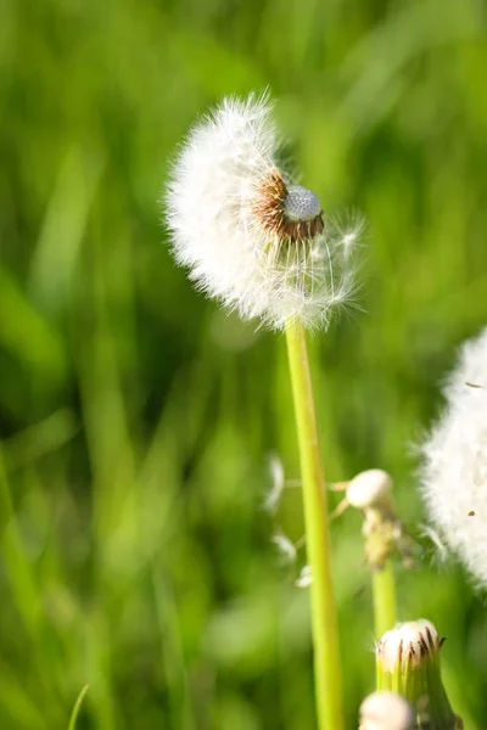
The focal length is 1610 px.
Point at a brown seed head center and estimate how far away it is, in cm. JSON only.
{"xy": [278, 212], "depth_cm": 28.2}
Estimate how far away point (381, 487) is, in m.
0.299
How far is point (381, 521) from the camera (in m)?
0.308
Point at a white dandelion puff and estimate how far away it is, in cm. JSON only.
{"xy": [255, 223], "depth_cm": 28.5}
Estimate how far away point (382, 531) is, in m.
0.307
